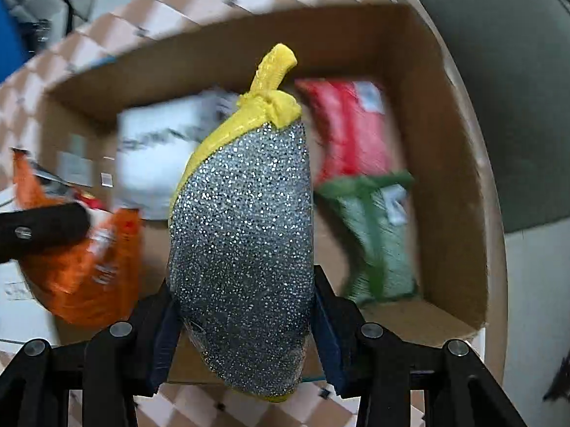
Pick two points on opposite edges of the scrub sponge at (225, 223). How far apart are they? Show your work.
Real size ≈ 4.6 cm
Edge pixels: (168, 223), (313, 223)
Size in pixels = 313 - 168 = 145 px
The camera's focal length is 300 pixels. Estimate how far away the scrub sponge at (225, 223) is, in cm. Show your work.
Distance = focal length * real size / size in pixels = 300 * 4.6 / 145 = 9.5 cm
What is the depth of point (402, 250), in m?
0.239
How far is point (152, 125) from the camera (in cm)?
26.8
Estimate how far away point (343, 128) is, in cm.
25.2
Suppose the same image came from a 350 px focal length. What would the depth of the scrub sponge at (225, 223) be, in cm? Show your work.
Distance = focal length * real size / size in pixels = 350 * 4.6 / 145 = 11.1 cm
